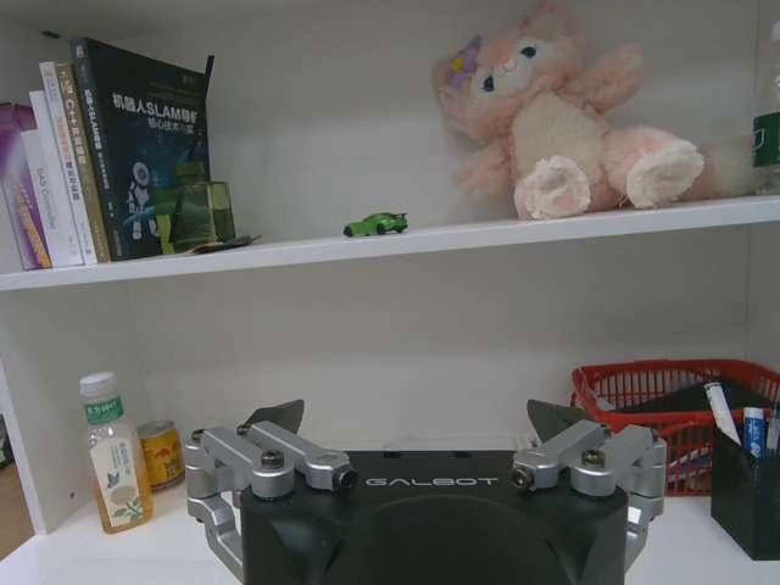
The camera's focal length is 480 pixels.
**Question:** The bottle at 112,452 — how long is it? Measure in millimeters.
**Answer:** 204 mm

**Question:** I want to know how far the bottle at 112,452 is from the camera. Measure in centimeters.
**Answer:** 59.7 cm

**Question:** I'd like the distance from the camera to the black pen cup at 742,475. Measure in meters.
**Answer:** 0.470 m

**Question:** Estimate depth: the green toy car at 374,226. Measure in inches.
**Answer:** 21.4 in

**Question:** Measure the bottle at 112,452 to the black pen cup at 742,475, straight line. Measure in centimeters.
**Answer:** 71.0 cm

